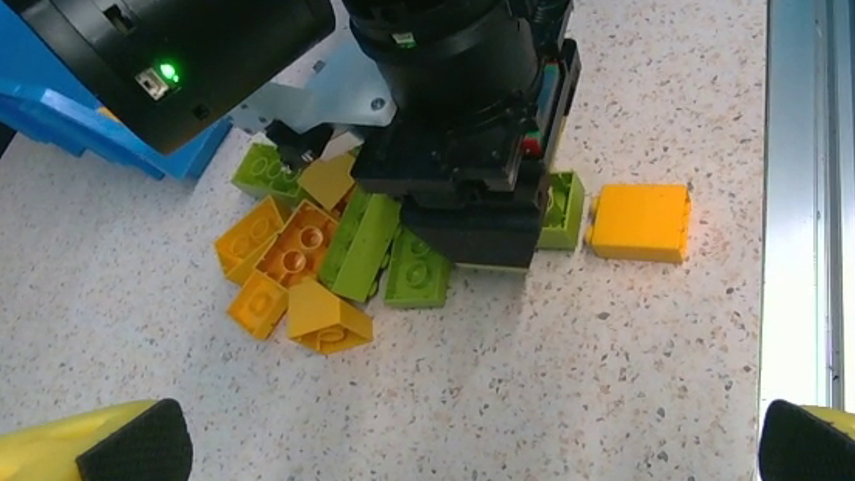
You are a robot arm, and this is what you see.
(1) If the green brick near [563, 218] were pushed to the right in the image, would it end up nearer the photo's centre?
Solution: no
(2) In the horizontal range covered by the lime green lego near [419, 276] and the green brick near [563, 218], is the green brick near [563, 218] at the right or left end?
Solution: right
